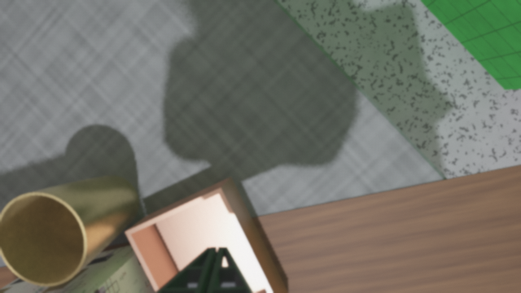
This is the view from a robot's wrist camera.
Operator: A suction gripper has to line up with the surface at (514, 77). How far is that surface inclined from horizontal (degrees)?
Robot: 90
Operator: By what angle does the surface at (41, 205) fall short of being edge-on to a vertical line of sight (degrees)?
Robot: 4
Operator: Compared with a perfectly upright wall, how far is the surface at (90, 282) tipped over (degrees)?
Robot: 0
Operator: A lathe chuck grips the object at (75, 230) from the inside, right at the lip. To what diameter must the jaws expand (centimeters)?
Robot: 4.3
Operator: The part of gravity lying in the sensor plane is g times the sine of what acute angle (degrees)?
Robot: 9
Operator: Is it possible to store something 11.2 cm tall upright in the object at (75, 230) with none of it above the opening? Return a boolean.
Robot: False
